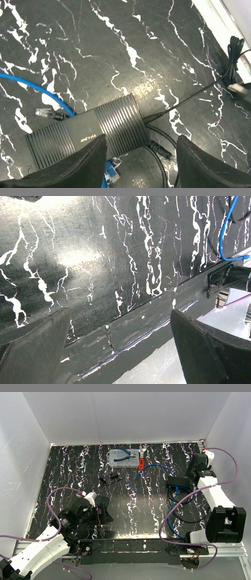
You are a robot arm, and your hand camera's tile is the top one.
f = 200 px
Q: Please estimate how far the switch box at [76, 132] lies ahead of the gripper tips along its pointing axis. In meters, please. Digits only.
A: 0.060
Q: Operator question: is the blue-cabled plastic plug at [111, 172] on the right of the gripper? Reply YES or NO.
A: NO
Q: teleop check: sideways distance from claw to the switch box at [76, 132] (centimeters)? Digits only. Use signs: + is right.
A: -7.9
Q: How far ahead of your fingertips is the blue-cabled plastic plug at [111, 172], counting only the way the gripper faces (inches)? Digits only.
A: 1.3
